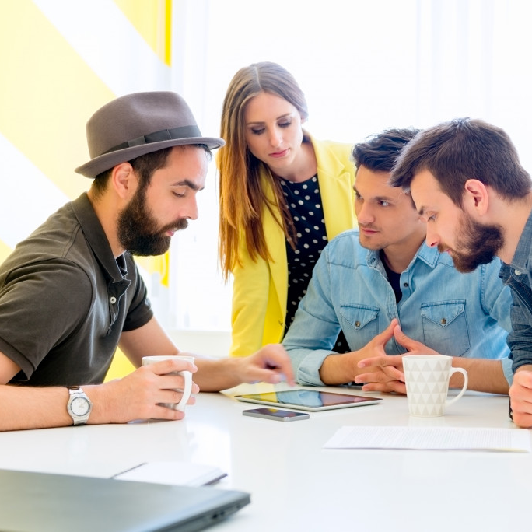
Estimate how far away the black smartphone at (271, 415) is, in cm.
143.8
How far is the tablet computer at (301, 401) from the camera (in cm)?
162.8
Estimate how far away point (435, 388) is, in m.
1.458
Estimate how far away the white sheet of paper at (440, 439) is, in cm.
120.8
